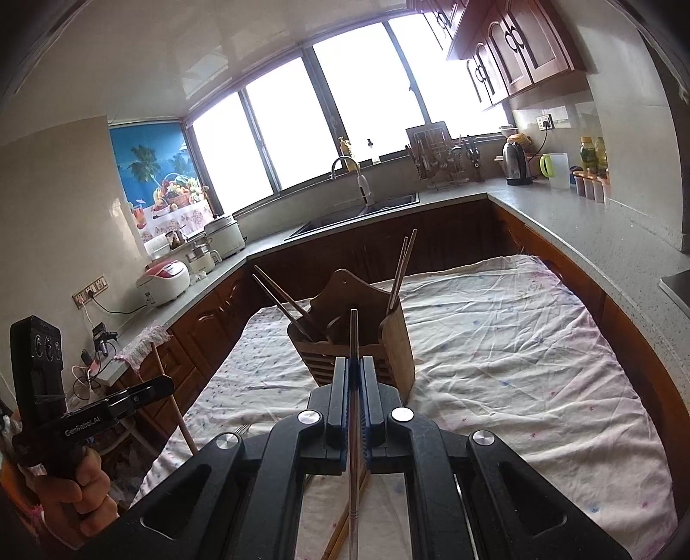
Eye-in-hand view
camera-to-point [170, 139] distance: 168.5 cm
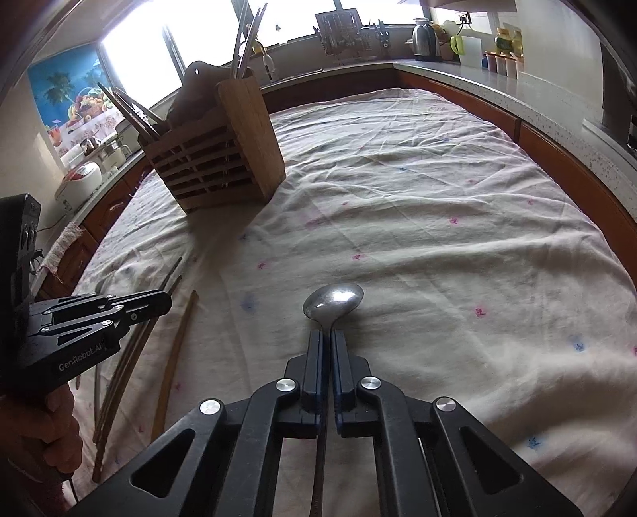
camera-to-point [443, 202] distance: 18.2 cm
